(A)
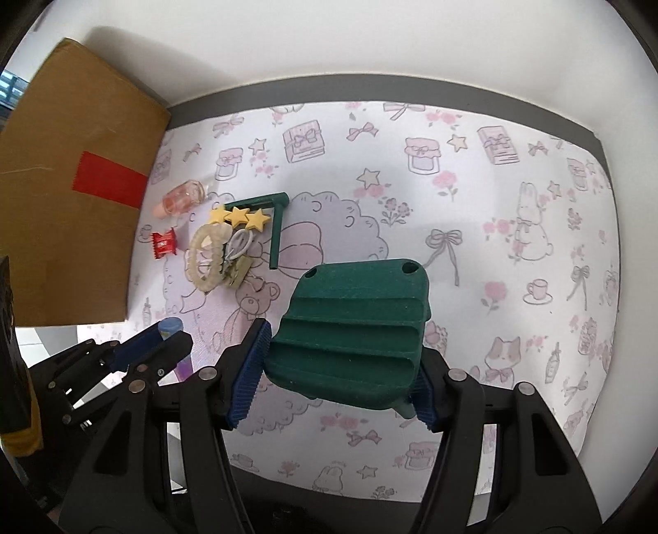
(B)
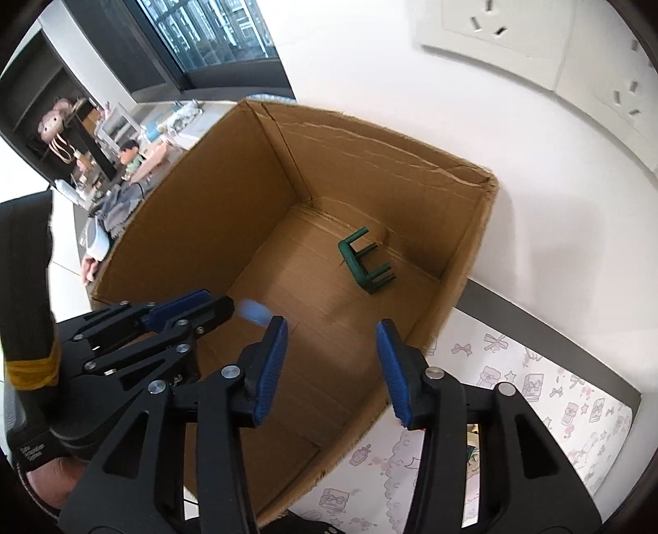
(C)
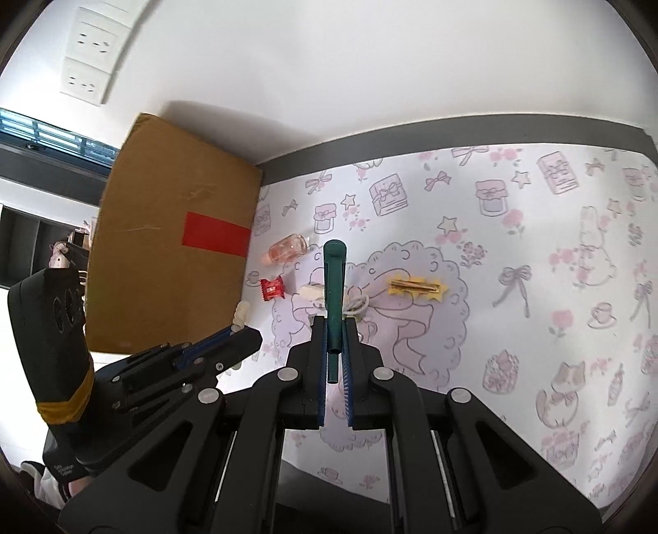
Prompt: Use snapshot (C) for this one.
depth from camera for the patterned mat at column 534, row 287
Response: 16.1 centimetres

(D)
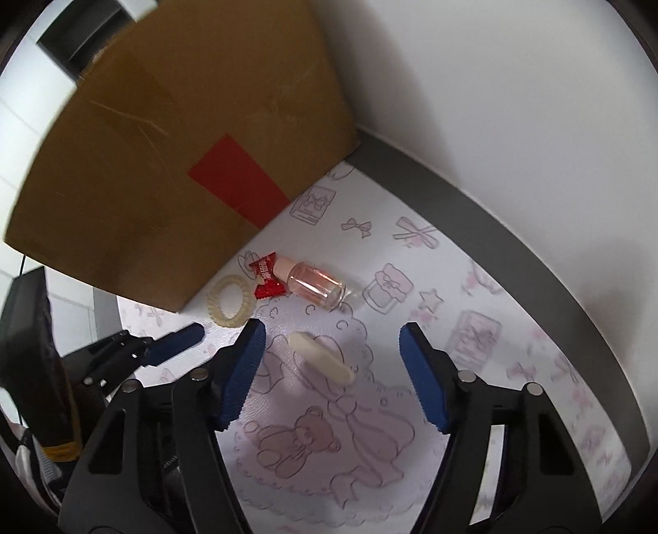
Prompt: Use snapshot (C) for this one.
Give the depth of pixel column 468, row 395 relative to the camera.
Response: 6.2 centimetres

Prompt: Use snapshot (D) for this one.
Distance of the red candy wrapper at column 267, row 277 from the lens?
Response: 21.3 centimetres

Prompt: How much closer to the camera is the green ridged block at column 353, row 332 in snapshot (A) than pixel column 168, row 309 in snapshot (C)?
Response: 15.3 centimetres

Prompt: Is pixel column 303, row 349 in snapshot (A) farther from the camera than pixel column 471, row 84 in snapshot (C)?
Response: No

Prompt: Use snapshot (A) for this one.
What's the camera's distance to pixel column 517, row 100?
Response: 17.8 centimetres

